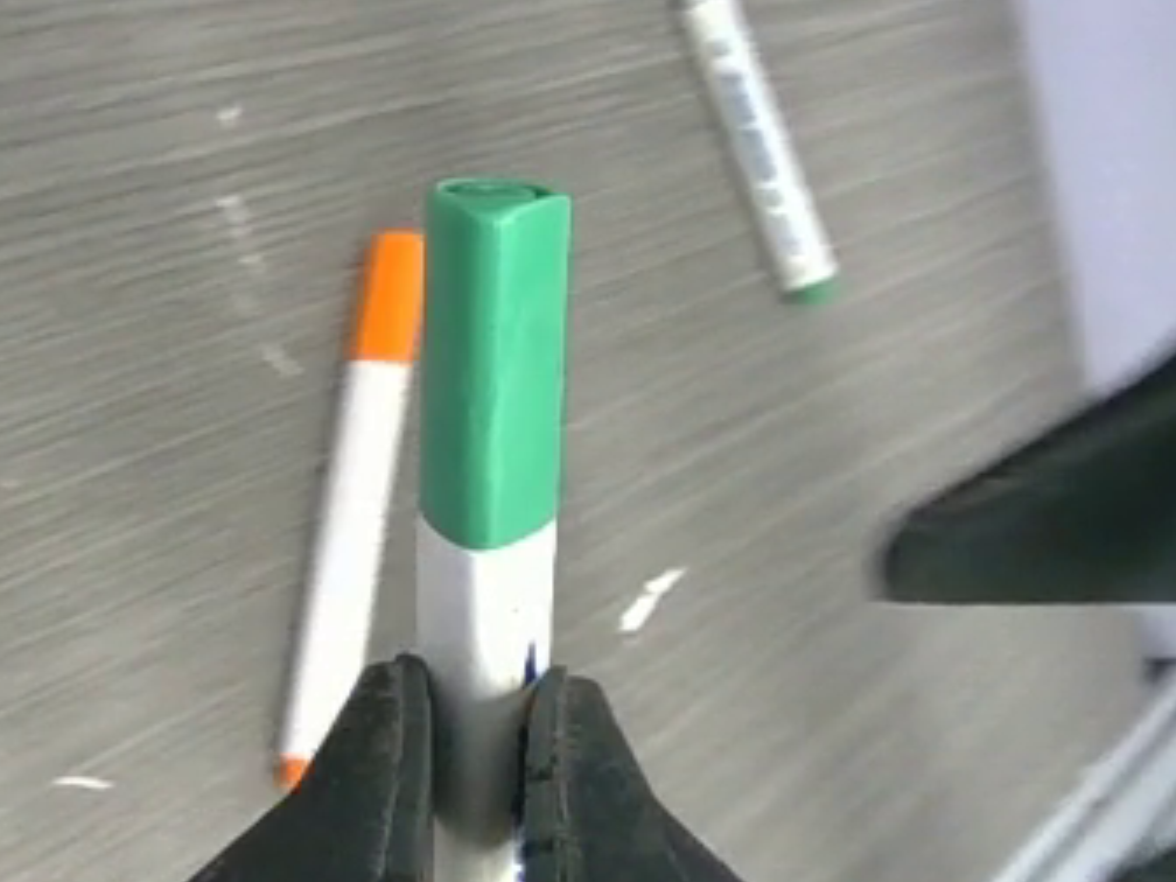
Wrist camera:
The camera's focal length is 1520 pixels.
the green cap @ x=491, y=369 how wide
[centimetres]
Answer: 1.2 centimetres
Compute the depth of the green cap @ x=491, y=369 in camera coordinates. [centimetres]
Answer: 12.6 centimetres
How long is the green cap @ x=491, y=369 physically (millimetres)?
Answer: 30 millimetres
